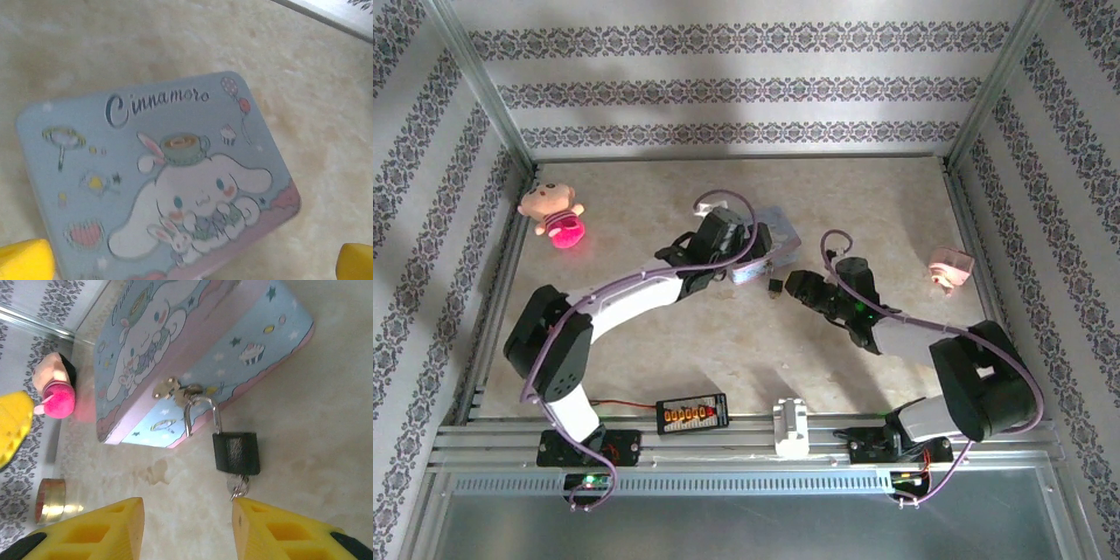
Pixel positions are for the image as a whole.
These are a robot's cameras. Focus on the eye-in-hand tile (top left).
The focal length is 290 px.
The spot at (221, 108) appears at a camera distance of 22.0 cm.
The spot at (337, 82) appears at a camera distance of 44.6 cm.
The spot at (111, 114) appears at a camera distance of 18.0 cm.
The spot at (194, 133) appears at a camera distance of 20.1 cm.
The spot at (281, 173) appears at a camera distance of 22.3 cm.
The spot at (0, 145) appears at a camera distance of 21.5 cm.
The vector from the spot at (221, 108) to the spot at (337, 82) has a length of 31.8 cm.
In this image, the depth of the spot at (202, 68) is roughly 33.1 cm.
